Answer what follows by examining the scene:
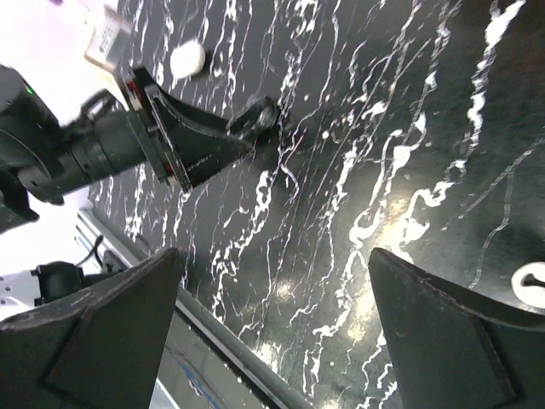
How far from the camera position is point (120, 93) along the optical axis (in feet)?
0.89

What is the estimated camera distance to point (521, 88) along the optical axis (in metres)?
0.22

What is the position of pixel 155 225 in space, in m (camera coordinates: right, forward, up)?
(-0.198, 0.548, -0.028)

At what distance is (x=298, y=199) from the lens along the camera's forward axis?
1.136ft

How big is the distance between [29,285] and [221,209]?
0.999 feet

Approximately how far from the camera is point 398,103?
0.907 ft

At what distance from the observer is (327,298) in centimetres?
31.9

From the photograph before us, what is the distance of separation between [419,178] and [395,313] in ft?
0.58

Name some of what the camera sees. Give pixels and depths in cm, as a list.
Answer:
- case [260, 115]: 36.6 cm

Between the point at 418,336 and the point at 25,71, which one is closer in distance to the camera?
the point at 418,336

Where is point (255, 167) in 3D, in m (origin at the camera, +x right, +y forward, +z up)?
(-0.023, 0.390, 0.047)

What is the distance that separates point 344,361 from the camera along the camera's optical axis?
0.30 metres

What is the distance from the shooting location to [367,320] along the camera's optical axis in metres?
0.29

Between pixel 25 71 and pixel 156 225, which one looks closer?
pixel 156 225

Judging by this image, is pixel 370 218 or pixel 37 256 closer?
pixel 370 218

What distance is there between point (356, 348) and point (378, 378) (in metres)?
0.03

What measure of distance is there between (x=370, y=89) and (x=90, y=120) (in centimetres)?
24.7

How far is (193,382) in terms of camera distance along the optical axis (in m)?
0.46
